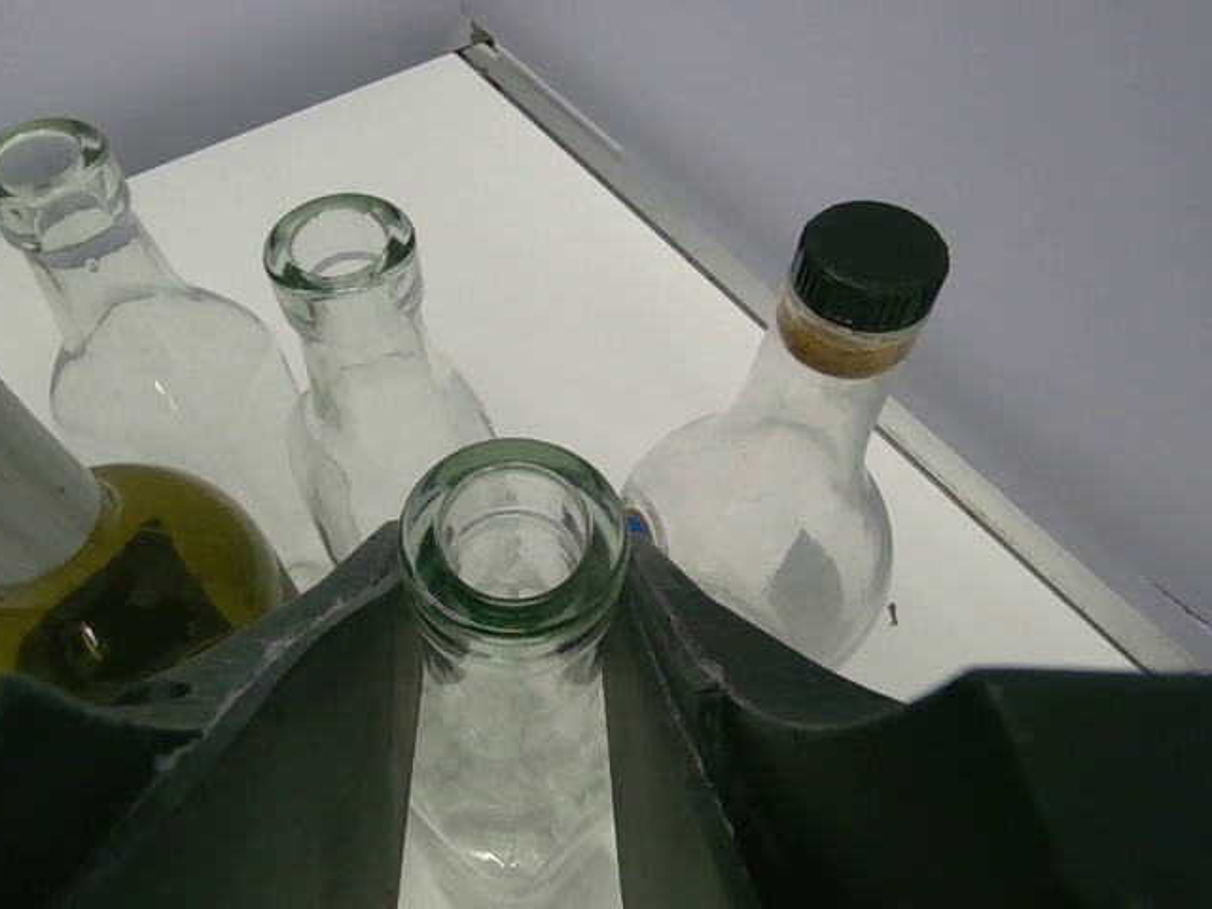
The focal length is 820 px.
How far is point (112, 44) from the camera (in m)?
0.553
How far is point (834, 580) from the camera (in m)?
0.225
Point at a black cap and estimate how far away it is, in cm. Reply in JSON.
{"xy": [872, 250], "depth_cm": 15.6}
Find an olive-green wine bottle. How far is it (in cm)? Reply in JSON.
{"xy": [112, 559], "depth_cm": 16.7}
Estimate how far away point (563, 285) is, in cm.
50.2
